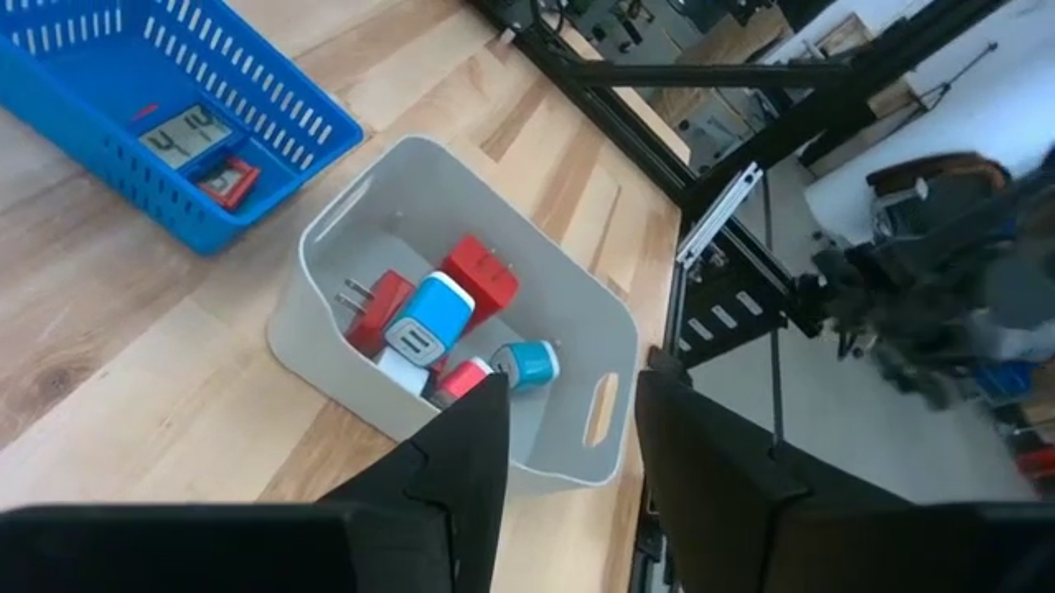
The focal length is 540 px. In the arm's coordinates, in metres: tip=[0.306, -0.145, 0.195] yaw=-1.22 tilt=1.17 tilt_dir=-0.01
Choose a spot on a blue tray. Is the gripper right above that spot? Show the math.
Blue tray: at (111, 63)
Spot straight below the gripper: (255, 574)
Error right in the picture ≈ -0.159 m
Error up in the picture ≈ 0.238 m
Picture right, in the arm's axes = (cos(yaw), sin(yaw)) = (cos(-1.22), sin(-1.22)) = (0.344, -0.939)
Picture up, in the arm's axes = (-sin(yaw), cos(yaw)) = (0.939, 0.344)
Move = error right · picture right + error up · picture up = -0.159 · (0.344, -0.939) + 0.238 · (0.939, 0.344) = (0.169, 0.231) m
Target = tip + move = (0.306, -0.145) + (0.169, 0.231) = (0.475, 0.086) m
Length of the move = √(0.169² + 0.231²) = 0.286 m
Lined up (within 0.02 m)? 0.286 ≥ 0.02, so no
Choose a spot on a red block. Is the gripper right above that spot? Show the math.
Red block: at (473, 269)
Spot straight below the gripper: (255, 574)
Error right in the picture ≈ 0.056 m
Error up in the picture ≈ 0.167 m
Picture right, in the arm's axes = (cos(yaw), sin(yaw)) = (cos(-1.22), sin(-1.22)) = (0.344, -0.939)
Picture up, in the arm's axes = (-sin(yaw), cos(yaw)) = (0.939, 0.344)
Move = error right · picture right + error up · picture up = 0.056 · (0.344, -0.939) + 0.167 · (0.939, 0.344) = (0.176, 0.005) m
Target = tip + move = (0.306, -0.145) + (0.176, 0.005) = (0.482, -0.140) m
Length of the move = √(0.176² + 0.005²) = 0.176 m
Lined up (within 0.02 m)? 0.176 ≥ 0.02, so no
